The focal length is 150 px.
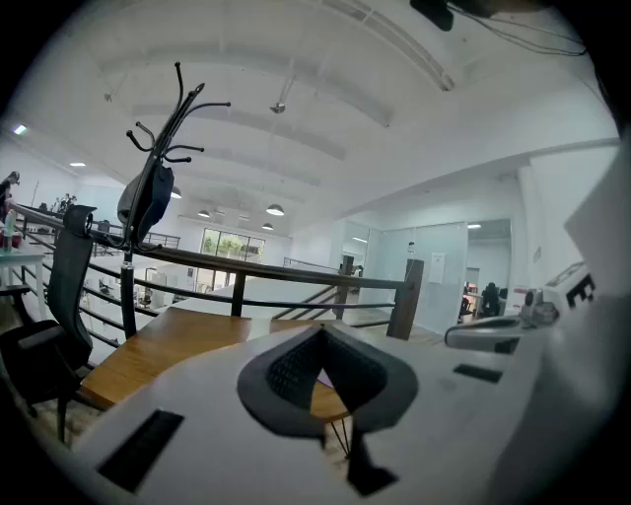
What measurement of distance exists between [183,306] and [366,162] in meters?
3.86

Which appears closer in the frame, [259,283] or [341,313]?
[259,283]

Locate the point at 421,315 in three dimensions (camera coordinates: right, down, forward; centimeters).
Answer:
(243.3, 149.9, 294.0)

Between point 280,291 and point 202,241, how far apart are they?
205.61 inches

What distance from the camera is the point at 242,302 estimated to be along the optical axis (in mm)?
808

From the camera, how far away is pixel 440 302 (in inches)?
103.09

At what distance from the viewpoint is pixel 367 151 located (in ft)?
8.56

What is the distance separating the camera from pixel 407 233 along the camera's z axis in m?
3.68

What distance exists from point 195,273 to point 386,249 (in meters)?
6.61

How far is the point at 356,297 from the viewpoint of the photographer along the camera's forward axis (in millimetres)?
4265

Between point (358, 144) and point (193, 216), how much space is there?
6577 mm

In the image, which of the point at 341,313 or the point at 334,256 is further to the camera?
the point at 334,256

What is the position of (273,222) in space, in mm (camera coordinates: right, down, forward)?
(-1843, -1213, 5968)

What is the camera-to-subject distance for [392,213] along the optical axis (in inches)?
160.49

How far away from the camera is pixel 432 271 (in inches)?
114.85

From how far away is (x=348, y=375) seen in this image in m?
0.07

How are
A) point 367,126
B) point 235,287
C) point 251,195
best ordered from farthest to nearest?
1. point 251,195
2. point 367,126
3. point 235,287
